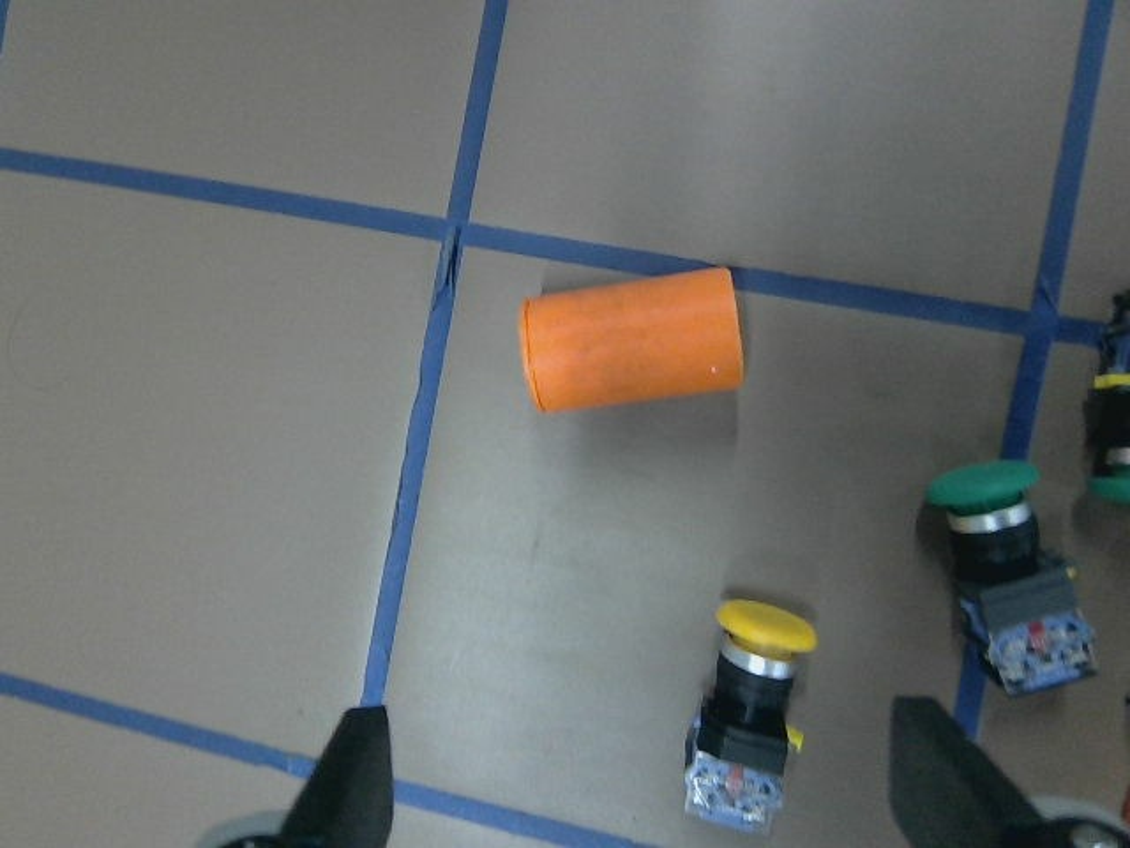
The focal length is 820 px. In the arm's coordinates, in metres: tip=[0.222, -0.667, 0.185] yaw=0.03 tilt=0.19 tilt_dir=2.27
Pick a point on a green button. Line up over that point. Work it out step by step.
Green button: at (971, 490)
Spot straight below the gripper: (657, 581)
Gap right in the picture ≈ 0.113 m
Gap up in the picture ≈ 0.038 m
Picture right, in the arm's axes = (cos(yaw), sin(yaw)) = (cos(0.03), sin(0.03)) = (1.000, 0.030)
Picture up, in the arm's axes = (-sin(yaw), cos(yaw)) = (-0.030, 1.000)
Move = gap right · picture right + gap up · picture up = 0.113 · (1.000, 0.030) + 0.038 · (-0.030, 1.000) = (0.112, 0.041) m
Goal = tip + move = (0.222, -0.667) + (0.112, 0.041) = (0.334, -0.626) m
Length of the move = √(0.112² + 0.041²) = 0.119 m
Already lined up (within 0.02 m)? 0.119 ≥ 0.02, so no
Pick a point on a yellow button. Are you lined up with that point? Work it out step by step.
Yellow button: at (767, 631)
Spot straight below the gripper: (657, 581)
Gap right in the picture ≈ 0.041 m
Gap up in the picture ≈ -0.013 m
Picture right, in the arm's axes = (cos(yaw), sin(yaw)) = (cos(0.03), sin(0.03)) = (1.000, 0.030)
Picture up, in the arm's axes = (-sin(yaw), cos(yaw)) = (-0.030, 1.000)
Move = gap right · picture right + gap up · picture up = 0.041 · (1.000, 0.030) + (-0.013) · (-0.030, 1.000) = (0.041, -0.012) m
Goal = tip + move = (0.222, -0.667) + (0.041, -0.012) = (0.263, -0.679) m
Length of the move = √(0.041² + (-0.012)²) = 0.043 m
Lined up (within 0.02 m)? 0.043 ≥ 0.02, so no
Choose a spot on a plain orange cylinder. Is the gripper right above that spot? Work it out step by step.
Plain orange cylinder: at (661, 336)
Spot straight below the gripper: (657, 581)
Gap right in the picture ≈ 0.005 m
Gap up in the picture ≈ 0.095 m
Picture right, in the arm's axes = (cos(yaw), sin(yaw)) = (cos(0.03), sin(0.03)) = (1.000, 0.030)
Picture up, in the arm's axes = (-sin(yaw), cos(yaw)) = (-0.030, 1.000)
Move = gap right · picture right + gap up · picture up = 0.005 · (1.000, 0.030) + 0.095 · (-0.030, 1.000) = (0.002, 0.095) m
Goal = tip + move = (0.222, -0.667) + (0.002, 0.095) = (0.224, -0.572) m
Length of the move = √(0.002² + 0.095²) = 0.095 m
Lined up (within 0.02 m)? 0.095 ≥ 0.02, so no
